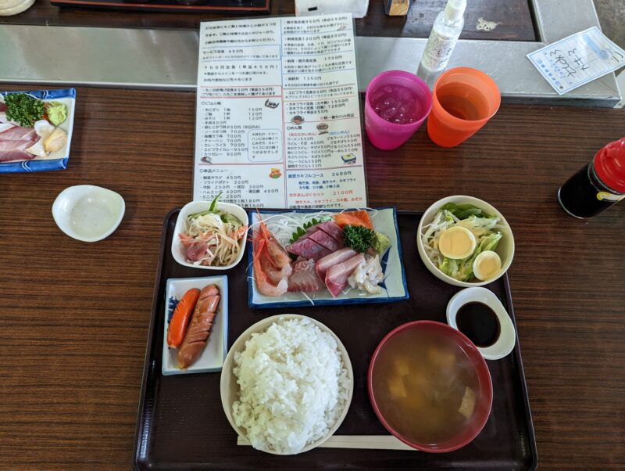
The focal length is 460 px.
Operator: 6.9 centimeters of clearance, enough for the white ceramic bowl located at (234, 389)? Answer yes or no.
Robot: no
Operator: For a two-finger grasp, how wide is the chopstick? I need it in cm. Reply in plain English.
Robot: About 1.3 centimeters, judging by the image.
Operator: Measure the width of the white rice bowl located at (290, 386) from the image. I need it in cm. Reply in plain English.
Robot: About 14.2 centimeters across.
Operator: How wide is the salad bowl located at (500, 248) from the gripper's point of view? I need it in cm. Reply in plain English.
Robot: 11.8 centimeters or so.
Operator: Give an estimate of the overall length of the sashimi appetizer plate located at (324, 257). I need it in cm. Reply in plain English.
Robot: I'd guess 18.3 centimeters.
